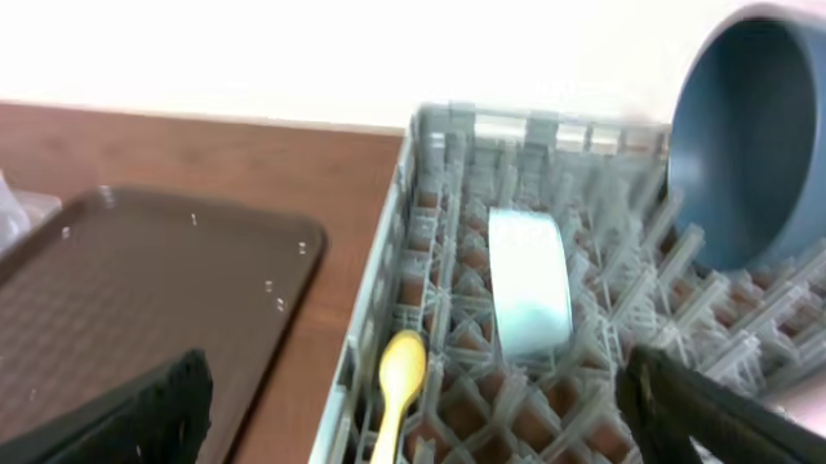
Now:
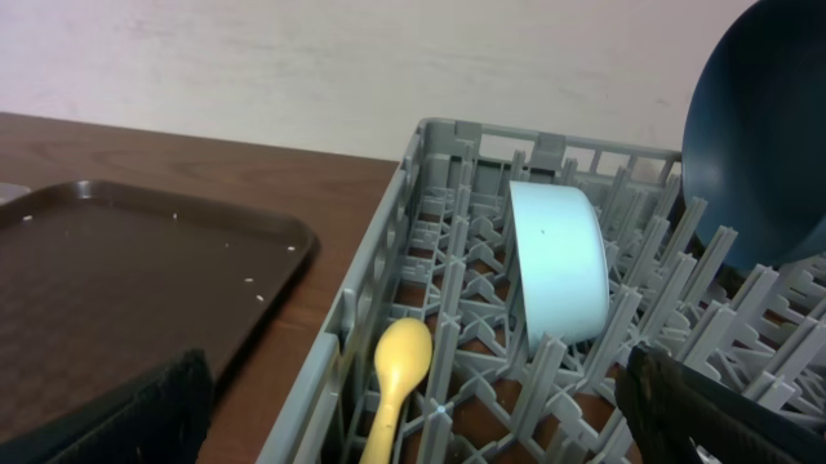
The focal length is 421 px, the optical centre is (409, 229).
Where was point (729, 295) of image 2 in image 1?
[699, 276]
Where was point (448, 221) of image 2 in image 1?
[444, 205]
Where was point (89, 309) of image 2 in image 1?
[140, 324]
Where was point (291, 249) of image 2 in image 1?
[302, 249]
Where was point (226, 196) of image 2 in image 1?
[236, 189]
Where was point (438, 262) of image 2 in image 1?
[434, 255]
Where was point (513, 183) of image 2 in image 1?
[492, 220]
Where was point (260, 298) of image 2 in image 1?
[280, 306]
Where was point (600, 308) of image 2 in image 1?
[565, 331]
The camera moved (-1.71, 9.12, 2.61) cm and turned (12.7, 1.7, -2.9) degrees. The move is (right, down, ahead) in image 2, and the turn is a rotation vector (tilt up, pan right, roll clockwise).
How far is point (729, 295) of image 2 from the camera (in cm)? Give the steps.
Same point in image 1: (699, 276)
Lens distortion: small
Without the rotation = (699, 276) rotated by (-12.7, -1.7, 2.9) degrees = (691, 388)
Disparity in y = 388 - 295 = 93 px
Pixels from centre = 388 - 229 = 159 px
Depth = (focal length * move down - pixels from centre * move ahead) / disparity = (421 * 9.12 - 159 * 2.61) / 93 = (3839.52 - 414.99) / 93 = 3424.53 / 93 = 36.8 cm
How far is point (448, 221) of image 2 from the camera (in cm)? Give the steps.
Same point in image 1: (444, 205)
Lens distortion: small
Without the rotation = (444, 205) rotated by (-12.7, -1.7, 2.9) degrees = (431, 300)
Disparity in y = 300 - 221 = 79 px
Pixels from centre = 300 - 229 = 71 px
Depth = (focal length * move down - pixels from centre * move ahead) / disparity = (421 * 9.12 - 71 * 2.61) / 79 = (3839.52 - 185.31) / 79 = 3654.21 / 79 = 46.3 cm
